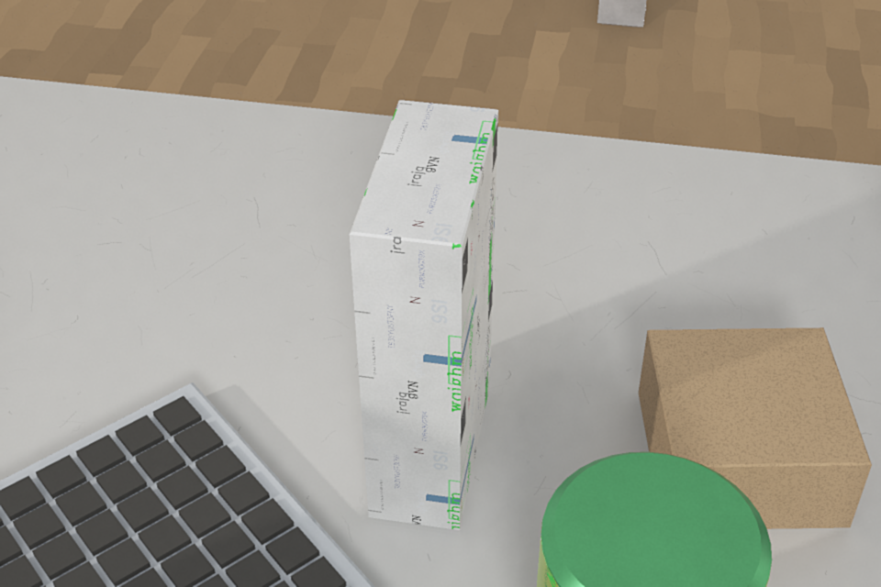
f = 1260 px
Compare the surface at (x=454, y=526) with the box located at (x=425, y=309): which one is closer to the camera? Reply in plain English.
The box located at (x=425, y=309) is closer.
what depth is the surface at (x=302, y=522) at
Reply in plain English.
Roughly 527 millimetres from the viewpoint.
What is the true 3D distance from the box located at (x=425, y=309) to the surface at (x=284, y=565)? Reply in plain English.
Roughly 129 millimetres in a straight line.
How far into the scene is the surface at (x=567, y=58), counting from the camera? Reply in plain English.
That's 2119 millimetres.
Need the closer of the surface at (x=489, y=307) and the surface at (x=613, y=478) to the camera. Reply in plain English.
The surface at (x=613, y=478), by the look of it.
